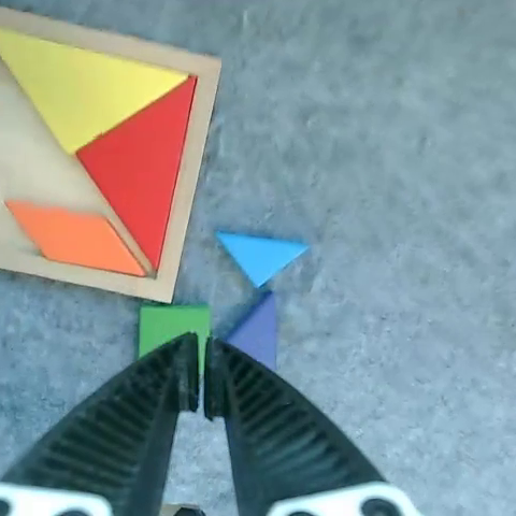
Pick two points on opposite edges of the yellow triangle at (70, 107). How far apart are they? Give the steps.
Physical size ≈ 4.5 cm
Edge pixels: (61, 145), (85, 50)
Apparent size = √((85 - 61)² + (145 - 50)²) = 98 px
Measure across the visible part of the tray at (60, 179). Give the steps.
Physical size ≈ 11.8 cm
Edge pixels: (40, 276), (93, 29)
Apparent size = √((93 - 40)² + (276 - 29)²) = 253 px
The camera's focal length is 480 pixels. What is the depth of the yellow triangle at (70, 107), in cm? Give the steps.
Depth = focal length · physical size / apparent size = 480 · 4.5 / 98 = 22.0 cm
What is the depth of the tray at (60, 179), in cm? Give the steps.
Depth = focal length · physical size / apparent size = 480 · 11.8 / 253 = 22.4 cm
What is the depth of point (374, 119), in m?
0.245
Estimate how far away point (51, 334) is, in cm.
24.9
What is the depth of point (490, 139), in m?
0.249
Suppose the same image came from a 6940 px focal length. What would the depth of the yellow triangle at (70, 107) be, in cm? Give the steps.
Depth = focal length · physical size / apparent size = 6940 · 4.5 / 98 = 318.7 cm
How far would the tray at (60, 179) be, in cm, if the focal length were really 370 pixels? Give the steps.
Depth = focal length · physical size / apparent size = 370 · 11.8 / 253 = 17.3 cm
